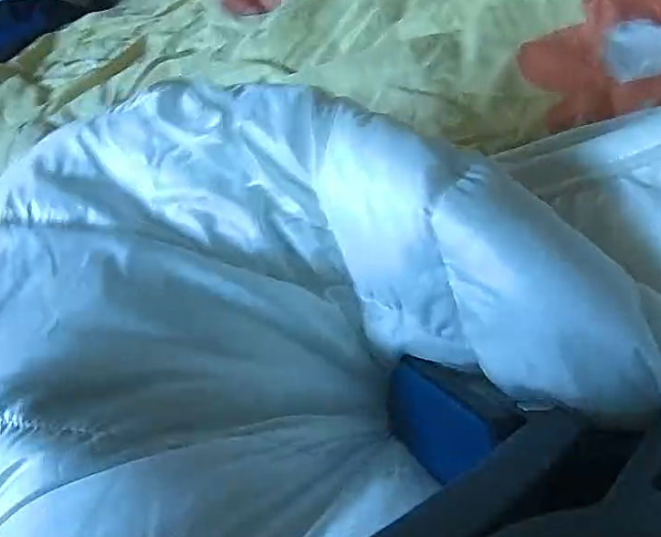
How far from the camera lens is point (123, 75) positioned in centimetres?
42.4

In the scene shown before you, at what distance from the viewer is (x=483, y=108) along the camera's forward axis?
23.7 centimetres

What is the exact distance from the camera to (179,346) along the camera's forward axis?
0.451 ft

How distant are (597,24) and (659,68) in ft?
0.14

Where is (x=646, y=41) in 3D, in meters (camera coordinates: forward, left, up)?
(0.215, -0.117, 0.076)

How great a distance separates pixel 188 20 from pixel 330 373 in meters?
0.39

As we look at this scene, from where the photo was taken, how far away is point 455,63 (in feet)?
0.87

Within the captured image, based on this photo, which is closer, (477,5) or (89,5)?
(477,5)

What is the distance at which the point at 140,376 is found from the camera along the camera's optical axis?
0.438 ft

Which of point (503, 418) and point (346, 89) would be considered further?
point (346, 89)

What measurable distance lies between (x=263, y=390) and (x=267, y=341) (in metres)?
0.01

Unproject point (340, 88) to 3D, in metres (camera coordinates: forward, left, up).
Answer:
(0.295, -0.006, 0.079)

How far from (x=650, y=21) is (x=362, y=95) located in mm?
125

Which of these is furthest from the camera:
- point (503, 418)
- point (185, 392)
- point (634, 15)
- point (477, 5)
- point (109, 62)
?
point (109, 62)

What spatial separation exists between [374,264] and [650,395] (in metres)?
0.06

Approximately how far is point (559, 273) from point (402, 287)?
0.03 meters

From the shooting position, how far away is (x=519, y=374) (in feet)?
0.37

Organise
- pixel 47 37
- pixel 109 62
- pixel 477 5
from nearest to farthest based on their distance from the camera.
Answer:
1. pixel 477 5
2. pixel 109 62
3. pixel 47 37

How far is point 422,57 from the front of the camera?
28.0 cm

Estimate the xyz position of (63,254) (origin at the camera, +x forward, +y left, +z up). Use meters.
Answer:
(0.143, 0.059, 0.003)

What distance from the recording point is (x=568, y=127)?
20.9 cm

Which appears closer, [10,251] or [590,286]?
[590,286]

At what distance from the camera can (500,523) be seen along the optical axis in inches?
2.94
